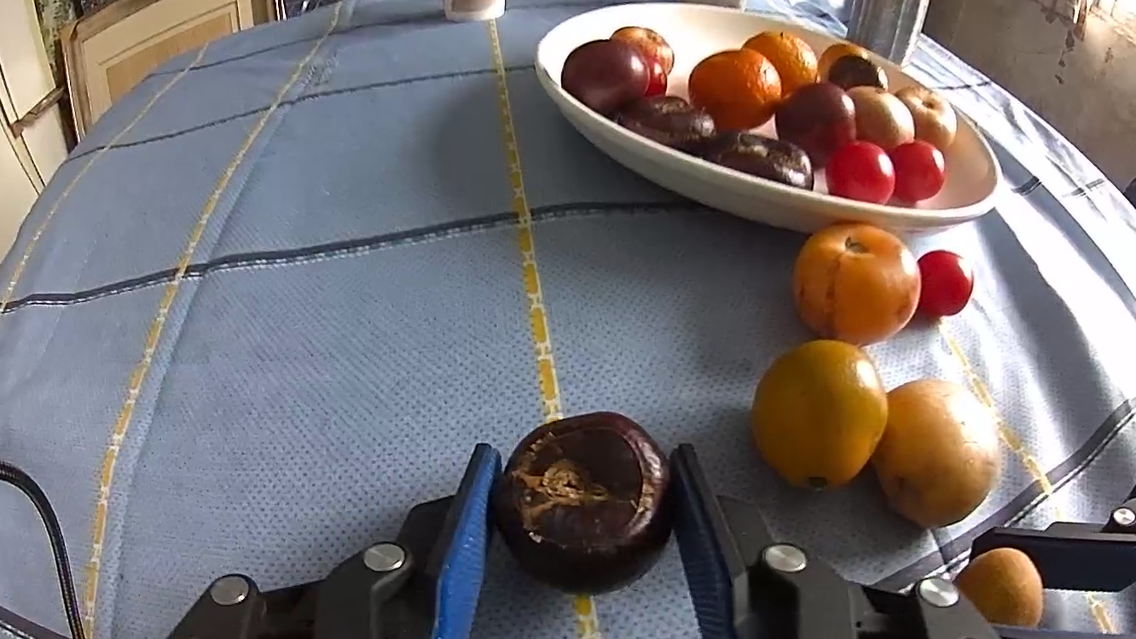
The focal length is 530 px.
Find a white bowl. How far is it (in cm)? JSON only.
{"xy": [762, 191], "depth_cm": 16.4}
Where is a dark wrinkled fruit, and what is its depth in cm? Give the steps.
Position in the image: (582, 502)
Edges: (494, 521), (670, 489)
Size in the image = sqrt((670 - 494)^2 + (521 - 489)^2) = 179 px
True size: about 3.8 cm
Depth = focal length * true size / size in the image = 530 * 3.8 / 179 = 11.3 cm
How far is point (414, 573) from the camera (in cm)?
7.6
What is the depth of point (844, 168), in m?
0.19
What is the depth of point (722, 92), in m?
0.22
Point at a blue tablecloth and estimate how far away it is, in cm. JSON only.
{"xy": [318, 298], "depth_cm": 17.5}
